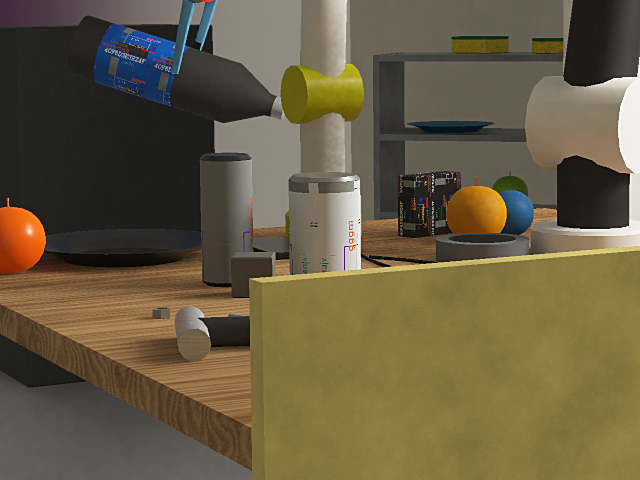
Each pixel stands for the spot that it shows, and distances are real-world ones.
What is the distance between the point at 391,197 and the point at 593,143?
200.4 centimetres

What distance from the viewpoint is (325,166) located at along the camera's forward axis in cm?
215.9

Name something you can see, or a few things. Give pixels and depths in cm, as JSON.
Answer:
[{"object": "plate", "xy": [123, 245], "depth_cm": 210.8}, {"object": "box", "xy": [425, 202], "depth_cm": 220.1}]

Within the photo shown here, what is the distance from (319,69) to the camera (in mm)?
2142

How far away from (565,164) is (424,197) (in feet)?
0.836

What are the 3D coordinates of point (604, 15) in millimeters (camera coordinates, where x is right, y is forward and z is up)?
(314, 1976, 248)

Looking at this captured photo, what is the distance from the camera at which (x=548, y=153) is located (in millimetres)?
1999

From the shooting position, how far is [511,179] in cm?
385.2

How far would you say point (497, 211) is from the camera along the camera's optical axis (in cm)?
212.4

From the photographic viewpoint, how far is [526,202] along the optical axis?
2.180 metres

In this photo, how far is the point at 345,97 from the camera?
2.150m

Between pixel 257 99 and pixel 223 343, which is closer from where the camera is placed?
pixel 223 343

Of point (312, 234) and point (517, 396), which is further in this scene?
point (312, 234)

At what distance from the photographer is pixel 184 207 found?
4.720m

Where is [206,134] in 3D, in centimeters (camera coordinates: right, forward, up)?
(-30.0, 472.5, 27.9)

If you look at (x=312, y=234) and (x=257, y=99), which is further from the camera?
(x=257, y=99)

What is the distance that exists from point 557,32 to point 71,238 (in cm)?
388.3

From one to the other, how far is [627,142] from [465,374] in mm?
787
